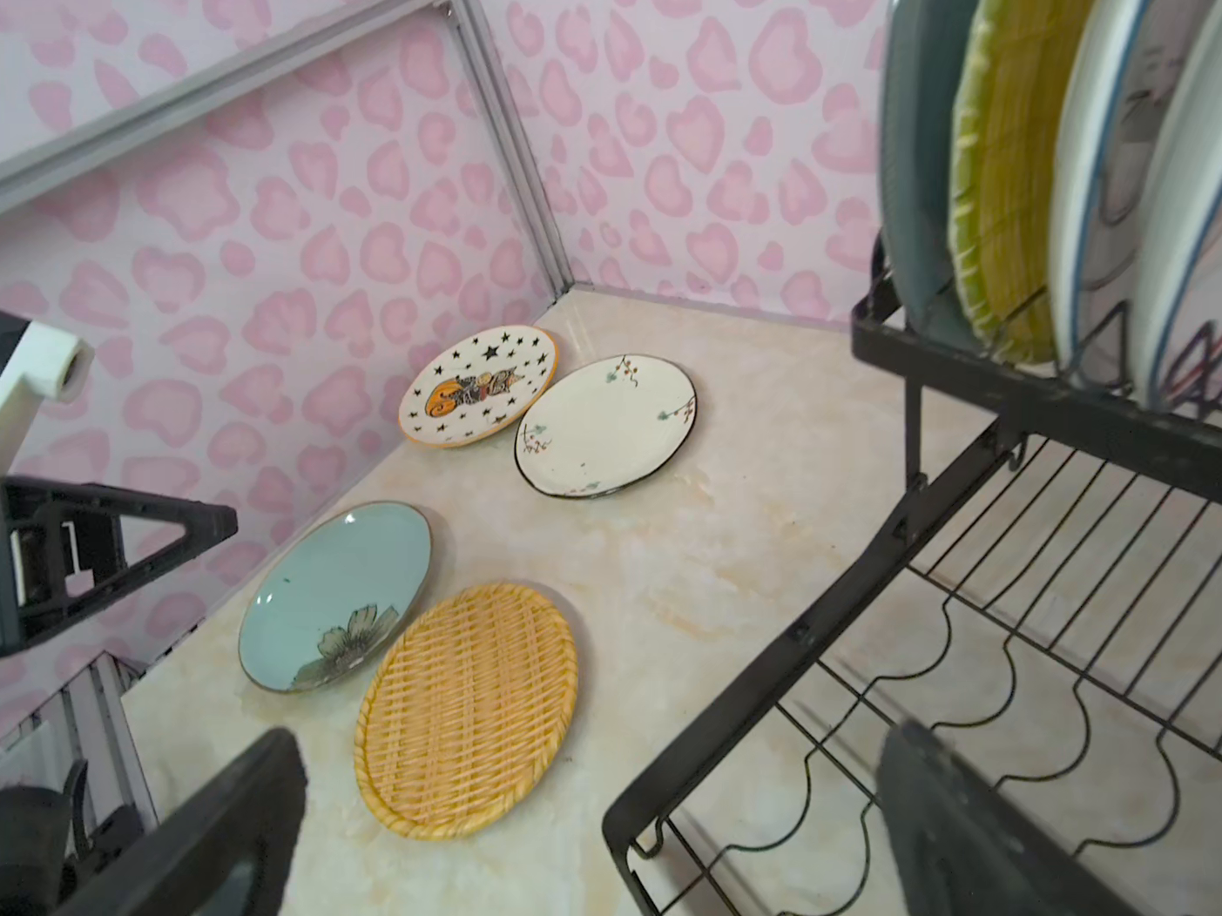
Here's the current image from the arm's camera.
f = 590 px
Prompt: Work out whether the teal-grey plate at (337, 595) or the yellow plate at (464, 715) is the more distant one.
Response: The teal-grey plate

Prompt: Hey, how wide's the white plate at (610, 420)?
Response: 199 millimeters

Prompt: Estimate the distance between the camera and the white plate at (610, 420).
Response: 639 millimeters

